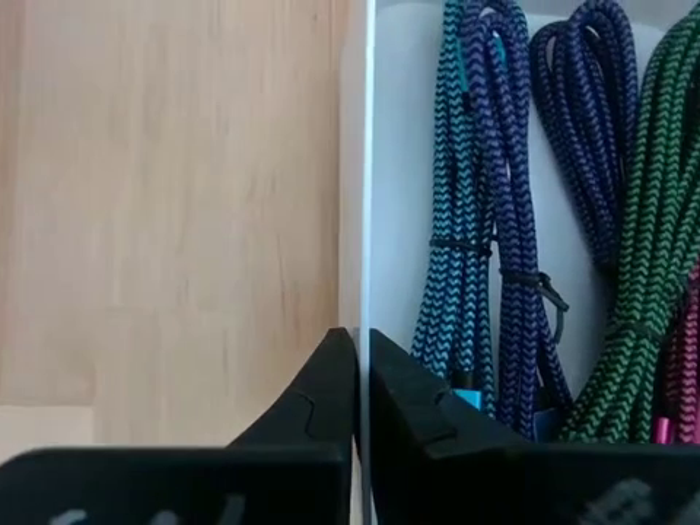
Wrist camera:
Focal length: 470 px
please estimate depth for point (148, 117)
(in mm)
159
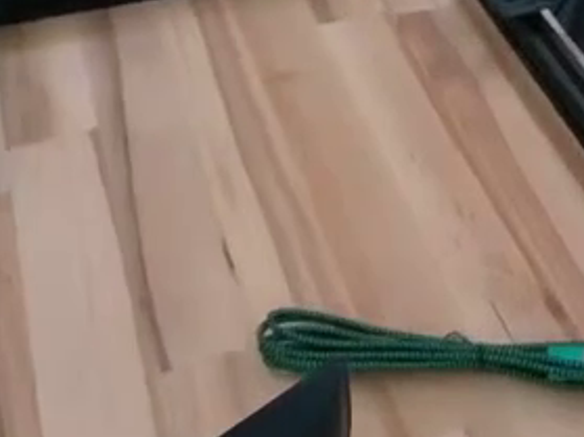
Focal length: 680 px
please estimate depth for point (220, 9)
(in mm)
455
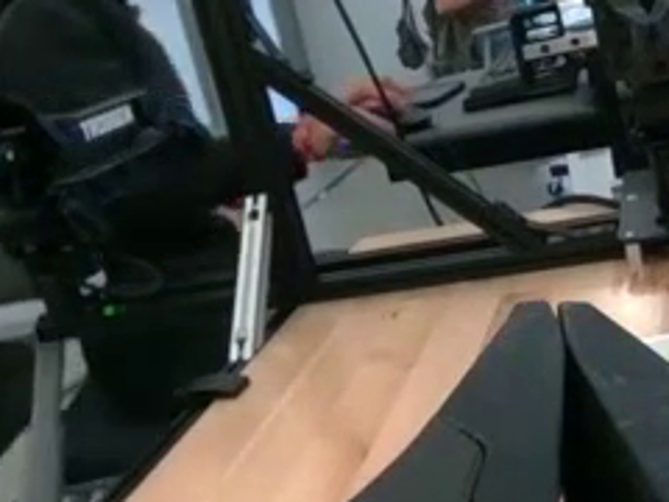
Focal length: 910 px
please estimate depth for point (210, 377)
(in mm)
713
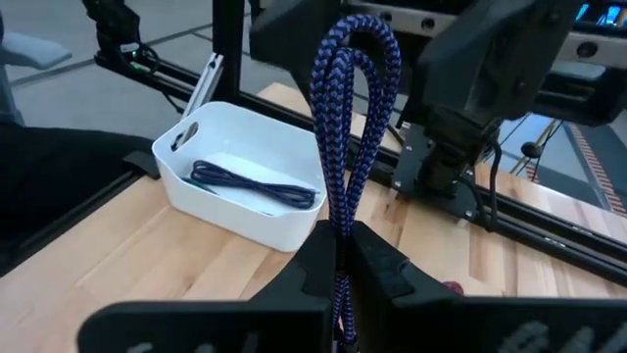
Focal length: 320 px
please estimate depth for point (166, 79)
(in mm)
565
